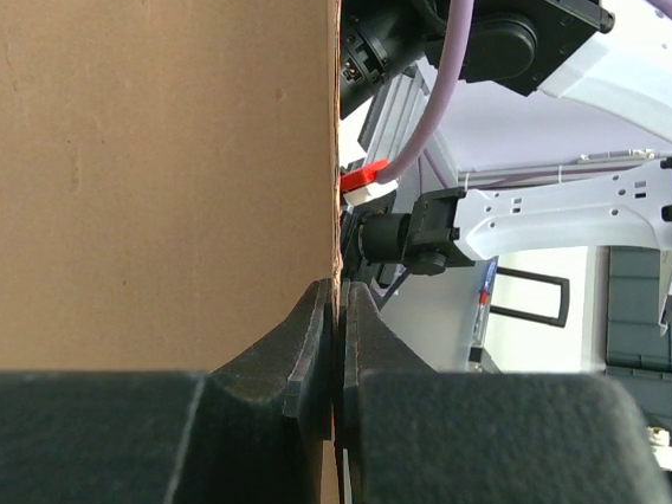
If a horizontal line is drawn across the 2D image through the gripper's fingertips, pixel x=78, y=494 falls below it.
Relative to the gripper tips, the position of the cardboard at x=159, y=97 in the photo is higher.
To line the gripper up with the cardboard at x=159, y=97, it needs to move 72 millimeters to the left.
